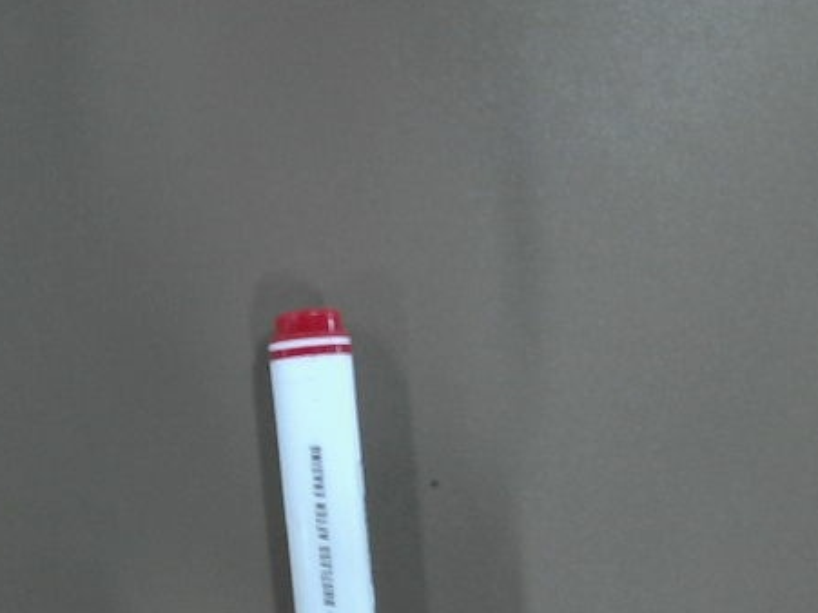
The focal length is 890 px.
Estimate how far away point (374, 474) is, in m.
0.184
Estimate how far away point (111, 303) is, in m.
0.184
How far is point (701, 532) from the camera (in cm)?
18.2
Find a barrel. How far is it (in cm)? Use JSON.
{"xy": [334, 581], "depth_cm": 16.4}
